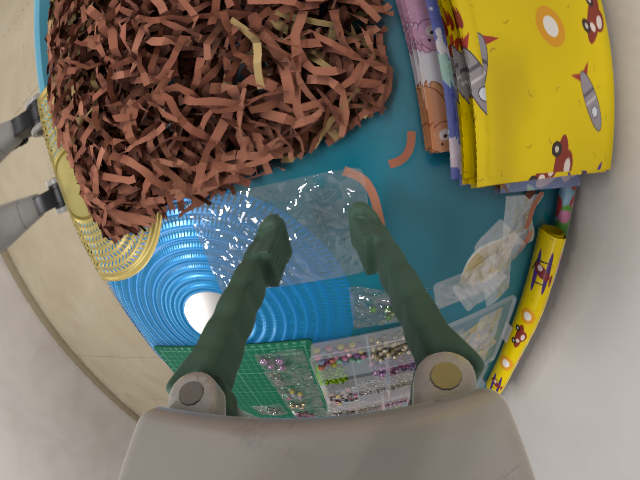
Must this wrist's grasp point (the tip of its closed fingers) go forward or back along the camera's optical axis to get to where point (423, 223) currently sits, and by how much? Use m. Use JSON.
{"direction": "forward", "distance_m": 0.046}

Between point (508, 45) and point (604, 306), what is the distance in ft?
0.861

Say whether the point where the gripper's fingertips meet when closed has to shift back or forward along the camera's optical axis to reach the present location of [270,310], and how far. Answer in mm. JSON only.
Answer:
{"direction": "forward", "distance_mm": 88}

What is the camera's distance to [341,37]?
0.420 ft

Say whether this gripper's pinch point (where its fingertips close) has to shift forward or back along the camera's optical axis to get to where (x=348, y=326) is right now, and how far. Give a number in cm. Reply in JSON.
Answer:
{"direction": "forward", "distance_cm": 10.1}

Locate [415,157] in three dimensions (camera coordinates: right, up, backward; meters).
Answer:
(0.075, 0.065, -0.196)

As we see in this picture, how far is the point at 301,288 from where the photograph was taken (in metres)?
0.252

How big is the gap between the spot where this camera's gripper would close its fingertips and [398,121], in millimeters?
102

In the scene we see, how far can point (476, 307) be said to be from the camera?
27.5cm

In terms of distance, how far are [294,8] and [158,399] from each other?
8.861 ft

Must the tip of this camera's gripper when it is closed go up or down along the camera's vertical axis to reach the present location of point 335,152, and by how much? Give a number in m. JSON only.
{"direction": "up", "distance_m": 0.060}

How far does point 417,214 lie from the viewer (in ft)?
0.717

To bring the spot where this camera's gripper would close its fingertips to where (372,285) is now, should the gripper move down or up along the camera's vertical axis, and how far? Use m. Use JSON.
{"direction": "down", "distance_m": 0.049}

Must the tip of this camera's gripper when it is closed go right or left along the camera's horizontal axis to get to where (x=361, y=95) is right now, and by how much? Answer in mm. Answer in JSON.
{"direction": "right", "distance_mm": 28}

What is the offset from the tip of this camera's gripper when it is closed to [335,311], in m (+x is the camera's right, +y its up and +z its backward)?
(0.016, -0.079, -0.090)

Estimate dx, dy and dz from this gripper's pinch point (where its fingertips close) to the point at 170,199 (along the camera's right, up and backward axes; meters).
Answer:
(-0.115, 0.026, -0.008)

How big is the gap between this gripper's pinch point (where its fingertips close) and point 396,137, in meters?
0.094

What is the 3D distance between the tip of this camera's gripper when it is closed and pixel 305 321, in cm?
13.3

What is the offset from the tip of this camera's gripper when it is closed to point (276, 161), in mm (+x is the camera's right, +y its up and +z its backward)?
(-32, 54, -19)

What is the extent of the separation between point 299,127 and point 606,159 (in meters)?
0.268
